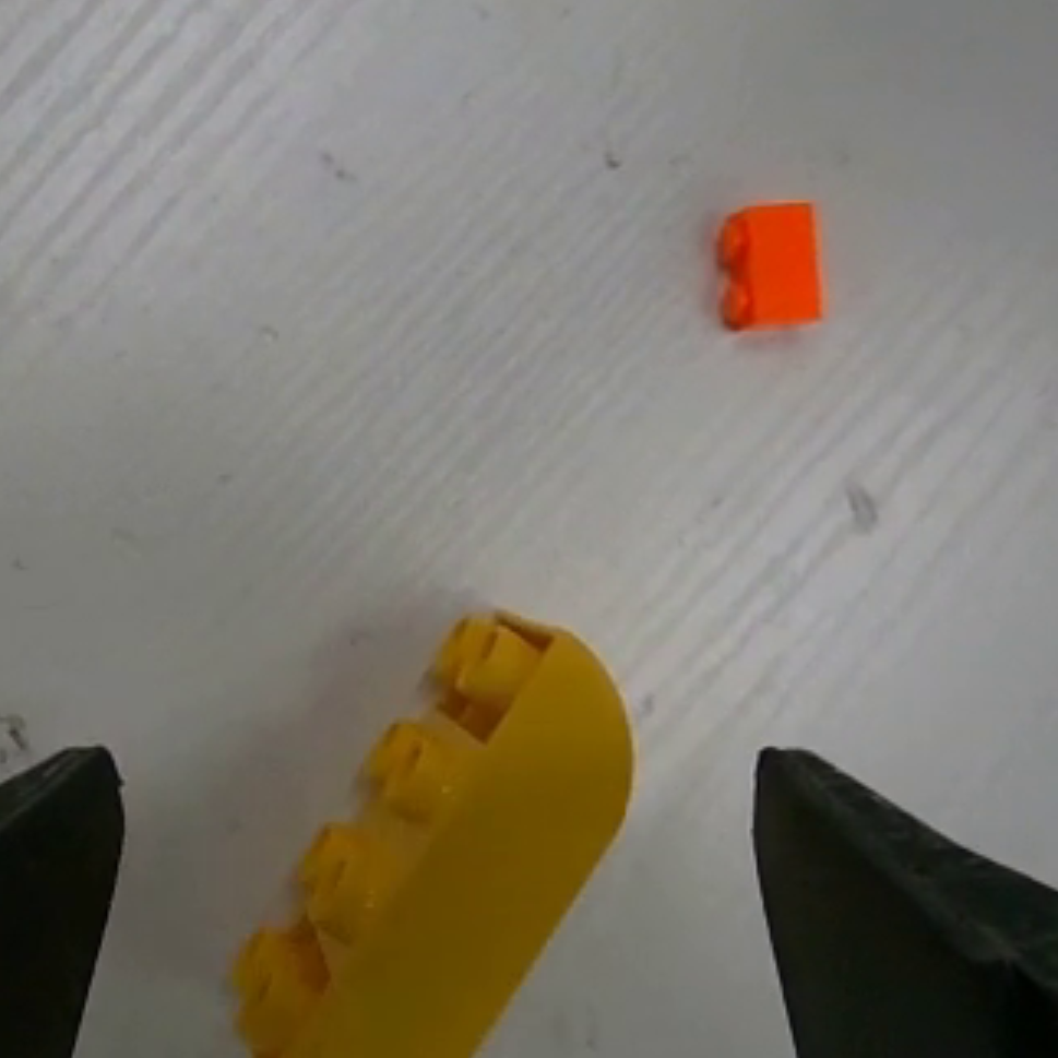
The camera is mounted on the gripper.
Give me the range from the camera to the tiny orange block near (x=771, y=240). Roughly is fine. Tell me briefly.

Maybe 17 cm.

